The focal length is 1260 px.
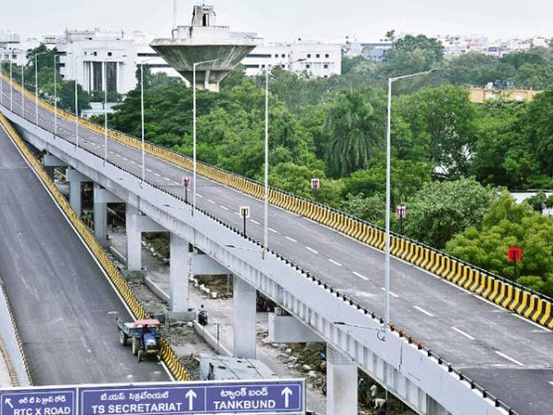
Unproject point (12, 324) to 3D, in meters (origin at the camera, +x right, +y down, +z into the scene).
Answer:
(-14.87, 6.57, 70.73)

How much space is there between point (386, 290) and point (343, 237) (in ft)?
83.2

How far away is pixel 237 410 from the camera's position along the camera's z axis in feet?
143

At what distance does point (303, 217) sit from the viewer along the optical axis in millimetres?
76295

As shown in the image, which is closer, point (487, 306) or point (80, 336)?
point (487, 306)

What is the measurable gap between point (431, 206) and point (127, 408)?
3892cm

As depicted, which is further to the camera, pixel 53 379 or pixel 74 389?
pixel 53 379

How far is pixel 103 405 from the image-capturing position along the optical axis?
4227 cm

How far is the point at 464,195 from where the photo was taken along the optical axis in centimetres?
7899

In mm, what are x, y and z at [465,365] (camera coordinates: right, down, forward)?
(6274, 5268, 42066)

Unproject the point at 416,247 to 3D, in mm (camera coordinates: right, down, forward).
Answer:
(6685, 1921, 60359)

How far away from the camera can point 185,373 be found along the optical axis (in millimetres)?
61800

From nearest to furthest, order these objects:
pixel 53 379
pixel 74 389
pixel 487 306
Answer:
pixel 74 389, pixel 487 306, pixel 53 379

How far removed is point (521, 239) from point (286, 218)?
14.7 meters

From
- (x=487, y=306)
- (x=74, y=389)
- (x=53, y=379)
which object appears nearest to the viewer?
(x=74, y=389)

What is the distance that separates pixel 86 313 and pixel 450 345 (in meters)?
37.3

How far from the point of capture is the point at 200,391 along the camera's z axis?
4314 centimetres

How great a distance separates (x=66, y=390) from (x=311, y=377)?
27.9 meters

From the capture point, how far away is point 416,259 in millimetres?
60234

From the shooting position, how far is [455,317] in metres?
49.1

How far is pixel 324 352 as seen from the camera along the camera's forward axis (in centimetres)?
7269

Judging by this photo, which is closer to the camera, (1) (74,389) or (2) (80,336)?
(1) (74,389)

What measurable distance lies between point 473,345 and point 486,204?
34.7m
